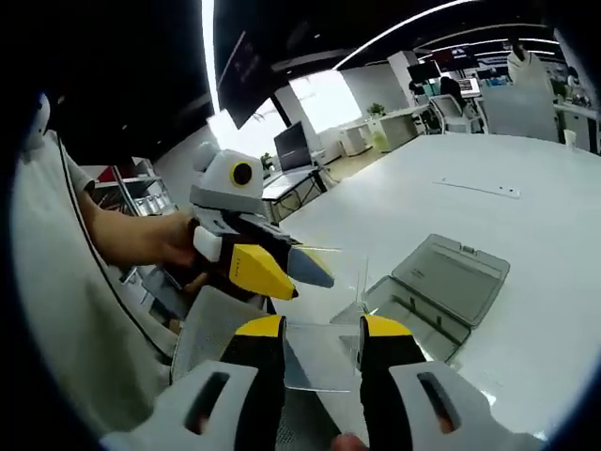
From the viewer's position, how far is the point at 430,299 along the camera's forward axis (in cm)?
21.8

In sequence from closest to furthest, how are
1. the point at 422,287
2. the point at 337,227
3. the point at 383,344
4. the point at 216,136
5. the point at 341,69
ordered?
the point at 383,344 < the point at 422,287 < the point at 337,227 < the point at 216,136 < the point at 341,69

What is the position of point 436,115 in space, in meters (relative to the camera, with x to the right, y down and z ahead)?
(2.472, -2.356, 3.034)

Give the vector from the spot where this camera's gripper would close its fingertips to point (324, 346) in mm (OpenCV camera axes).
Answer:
(-6, 14, -24)

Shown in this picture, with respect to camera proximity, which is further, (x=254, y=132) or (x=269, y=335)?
(x=254, y=132)

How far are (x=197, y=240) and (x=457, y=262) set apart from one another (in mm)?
348

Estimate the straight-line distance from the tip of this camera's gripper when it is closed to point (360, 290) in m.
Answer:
0.03

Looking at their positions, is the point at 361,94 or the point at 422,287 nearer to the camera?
the point at 422,287

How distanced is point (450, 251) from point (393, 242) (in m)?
0.14

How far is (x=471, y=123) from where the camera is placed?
1370mm

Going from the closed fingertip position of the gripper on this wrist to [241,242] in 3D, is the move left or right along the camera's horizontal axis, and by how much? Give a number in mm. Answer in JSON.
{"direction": "left", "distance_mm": 61}

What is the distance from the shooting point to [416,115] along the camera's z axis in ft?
10.91

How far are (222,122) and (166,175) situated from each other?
5.465 feet

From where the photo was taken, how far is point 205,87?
246.7 cm

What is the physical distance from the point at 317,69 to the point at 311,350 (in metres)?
5.66

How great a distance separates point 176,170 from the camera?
335.3 cm

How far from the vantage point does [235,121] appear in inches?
39.81

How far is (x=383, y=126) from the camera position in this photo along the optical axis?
136.87 inches

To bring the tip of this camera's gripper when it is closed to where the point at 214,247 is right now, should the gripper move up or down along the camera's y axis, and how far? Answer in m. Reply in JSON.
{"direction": "up", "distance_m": 0.043}

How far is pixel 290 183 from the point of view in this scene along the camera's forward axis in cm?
91.0

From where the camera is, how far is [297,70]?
3.63m

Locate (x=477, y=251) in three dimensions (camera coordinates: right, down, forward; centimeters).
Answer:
(24.9, 3.4, 23.1)

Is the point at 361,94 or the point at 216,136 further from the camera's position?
the point at 361,94

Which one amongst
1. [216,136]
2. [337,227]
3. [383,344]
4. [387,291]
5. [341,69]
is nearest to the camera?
[383,344]

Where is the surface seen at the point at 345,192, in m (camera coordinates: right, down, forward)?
(0.118, -0.152, 0.796)

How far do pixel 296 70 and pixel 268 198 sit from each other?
14.950ft

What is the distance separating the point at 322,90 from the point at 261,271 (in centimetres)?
541.1
